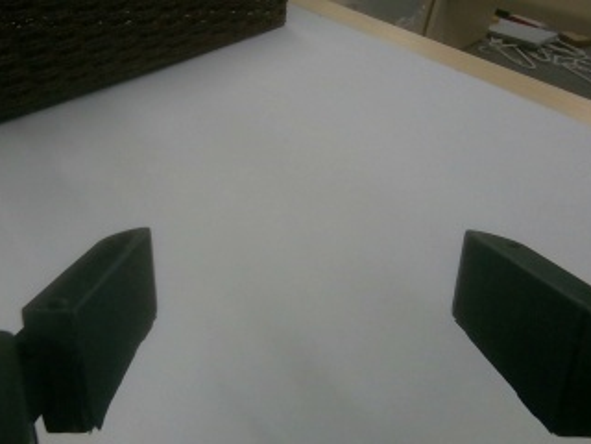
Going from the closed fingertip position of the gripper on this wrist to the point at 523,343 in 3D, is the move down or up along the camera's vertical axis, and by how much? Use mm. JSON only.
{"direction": "down", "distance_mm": 17}

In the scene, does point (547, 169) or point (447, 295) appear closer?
point (447, 295)

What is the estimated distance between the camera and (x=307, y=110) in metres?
0.365

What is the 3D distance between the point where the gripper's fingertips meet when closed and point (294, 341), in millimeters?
115

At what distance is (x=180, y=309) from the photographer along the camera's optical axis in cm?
22.1

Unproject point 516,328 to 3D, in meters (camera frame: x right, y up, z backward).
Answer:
(0.044, -0.021, -0.083)

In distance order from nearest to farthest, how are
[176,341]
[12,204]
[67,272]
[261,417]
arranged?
[67,272] → [261,417] → [176,341] → [12,204]

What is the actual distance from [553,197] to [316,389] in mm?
229

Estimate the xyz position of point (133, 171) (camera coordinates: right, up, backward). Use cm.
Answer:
(-12.3, 3.9, -29.7)

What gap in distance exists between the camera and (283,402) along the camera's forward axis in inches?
7.52

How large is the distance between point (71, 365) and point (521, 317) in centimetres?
8.4

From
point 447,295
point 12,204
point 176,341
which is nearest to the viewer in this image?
point 176,341

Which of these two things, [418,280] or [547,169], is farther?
[547,169]

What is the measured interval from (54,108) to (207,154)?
0.524 feet

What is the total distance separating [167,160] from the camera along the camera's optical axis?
0.307 metres

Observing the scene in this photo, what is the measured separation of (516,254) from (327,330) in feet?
0.471

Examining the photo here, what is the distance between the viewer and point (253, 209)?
0.276 m

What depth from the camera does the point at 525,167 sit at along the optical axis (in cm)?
32.5

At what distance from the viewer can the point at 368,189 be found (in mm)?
296

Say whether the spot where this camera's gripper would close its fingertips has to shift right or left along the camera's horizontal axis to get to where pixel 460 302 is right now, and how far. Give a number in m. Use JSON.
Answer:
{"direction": "right", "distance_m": 0.039}

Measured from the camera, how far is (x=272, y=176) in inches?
11.79

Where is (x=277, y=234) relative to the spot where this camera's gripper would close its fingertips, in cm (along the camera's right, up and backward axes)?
(-1.3, -0.1, -14.9)

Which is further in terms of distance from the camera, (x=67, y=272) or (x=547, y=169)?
(x=547, y=169)

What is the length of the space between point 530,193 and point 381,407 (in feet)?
0.672

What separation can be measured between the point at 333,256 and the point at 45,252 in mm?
181

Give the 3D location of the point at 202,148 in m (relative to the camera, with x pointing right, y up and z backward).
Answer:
(-0.075, 0.059, -0.319)

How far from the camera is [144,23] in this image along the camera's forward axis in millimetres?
368
